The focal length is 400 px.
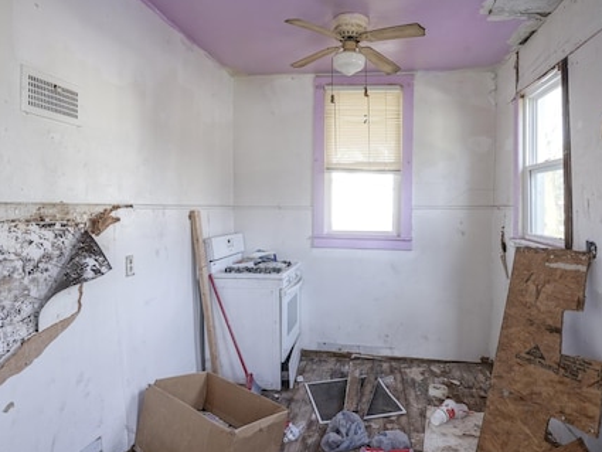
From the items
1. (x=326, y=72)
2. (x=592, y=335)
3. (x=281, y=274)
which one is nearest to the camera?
(x=592, y=335)

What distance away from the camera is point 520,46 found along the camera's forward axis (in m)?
2.96

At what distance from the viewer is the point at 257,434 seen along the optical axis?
6.53 feet

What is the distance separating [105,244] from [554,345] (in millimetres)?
2399

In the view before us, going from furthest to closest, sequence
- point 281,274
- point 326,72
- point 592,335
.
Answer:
point 326,72 > point 281,274 > point 592,335

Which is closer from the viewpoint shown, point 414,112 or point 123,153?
point 123,153

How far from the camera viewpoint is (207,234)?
10.8 feet

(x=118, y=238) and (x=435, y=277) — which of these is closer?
(x=118, y=238)

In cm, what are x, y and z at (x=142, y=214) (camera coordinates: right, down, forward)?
(-95, -7, 242)

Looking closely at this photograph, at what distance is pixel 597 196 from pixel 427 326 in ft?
6.56

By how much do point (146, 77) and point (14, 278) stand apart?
139 cm

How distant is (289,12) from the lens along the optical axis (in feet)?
8.13

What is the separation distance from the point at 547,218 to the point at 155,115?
9.03ft

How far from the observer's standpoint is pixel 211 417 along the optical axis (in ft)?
8.37

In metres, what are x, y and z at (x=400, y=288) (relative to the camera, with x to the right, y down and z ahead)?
(0.92, 0.58, 3.64)

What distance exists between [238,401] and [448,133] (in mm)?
2783

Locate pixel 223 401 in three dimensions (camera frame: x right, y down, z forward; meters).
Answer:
(-0.49, 1.11, 2.52)

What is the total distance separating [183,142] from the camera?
2.89m

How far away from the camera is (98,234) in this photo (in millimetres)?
2049

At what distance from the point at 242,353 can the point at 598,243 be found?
8.02 feet

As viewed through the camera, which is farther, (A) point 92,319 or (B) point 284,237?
(B) point 284,237

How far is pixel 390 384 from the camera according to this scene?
317cm

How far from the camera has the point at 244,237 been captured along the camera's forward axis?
387 centimetres
